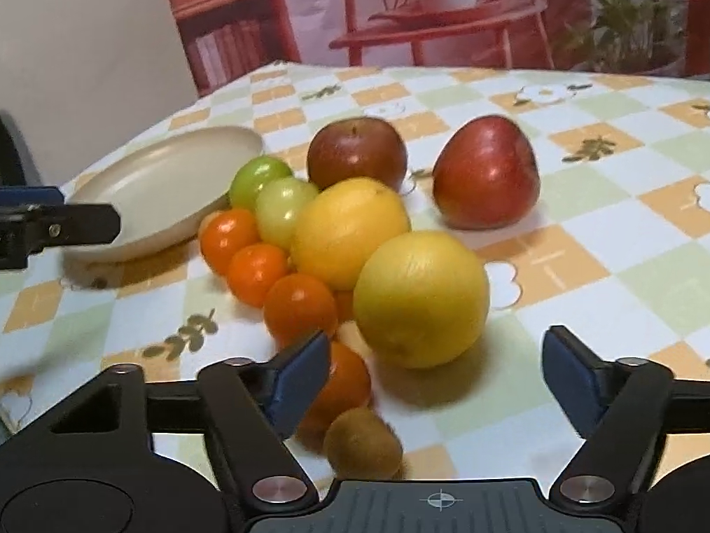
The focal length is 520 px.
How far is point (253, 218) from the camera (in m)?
0.302
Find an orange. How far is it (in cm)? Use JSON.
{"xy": [421, 298], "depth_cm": 19.5}
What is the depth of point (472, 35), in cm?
103.5
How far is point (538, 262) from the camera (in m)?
0.271
